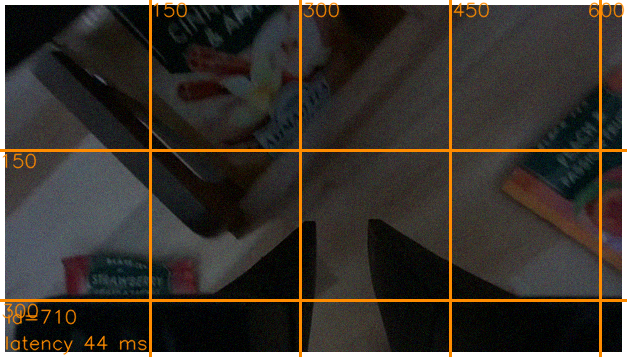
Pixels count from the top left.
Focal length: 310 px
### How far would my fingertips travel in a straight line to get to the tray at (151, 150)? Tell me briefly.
6.6 cm from the fingertips.

